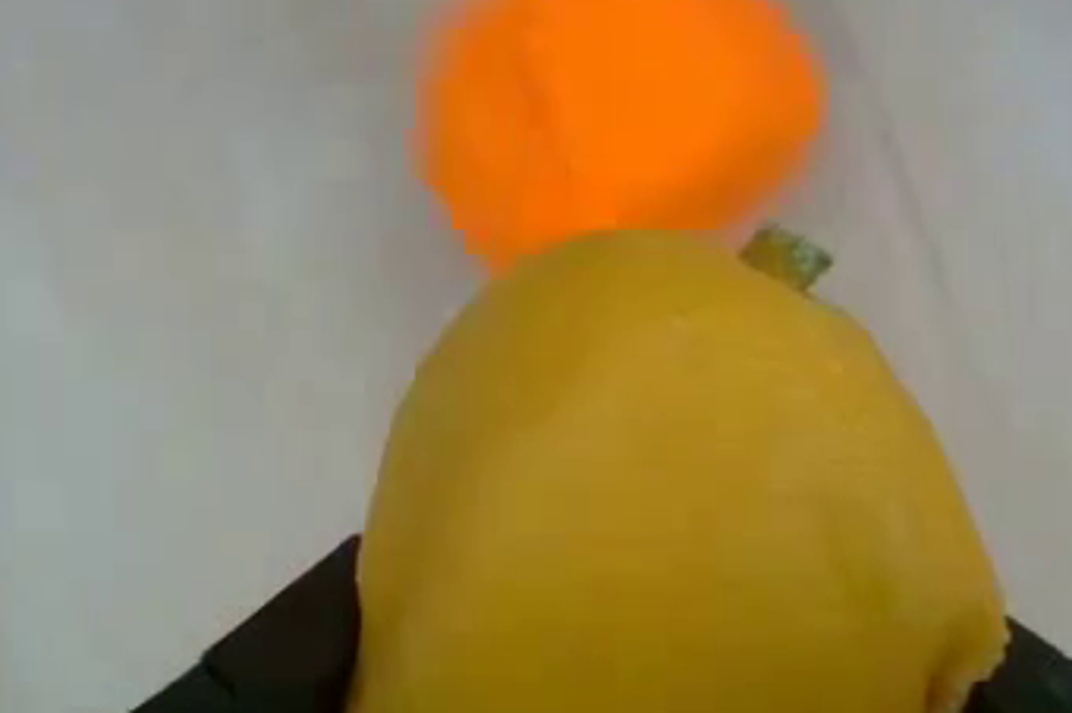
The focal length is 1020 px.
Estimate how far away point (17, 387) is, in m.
0.240
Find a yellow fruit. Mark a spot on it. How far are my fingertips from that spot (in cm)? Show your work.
Where the fingertips would meet: pixel (569, 579), depth ≈ 11.0 cm
Yellow fruit: pixel (686, 607), depth ≈ 7.4 cm
Ahead = object depth - fingertip depth = 7.4 - 11.0 = -3.6 cm
Right of the fingertips ≈ 0.5 cm
Down from the fingertips ≈ -0.4 cm
Distance = √(ahead² + right² + down²) = √((-3.6)² + 0.5² + (-0.4)²) = 3.7 cm
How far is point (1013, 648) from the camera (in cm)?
7.8
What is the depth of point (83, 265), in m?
0.241
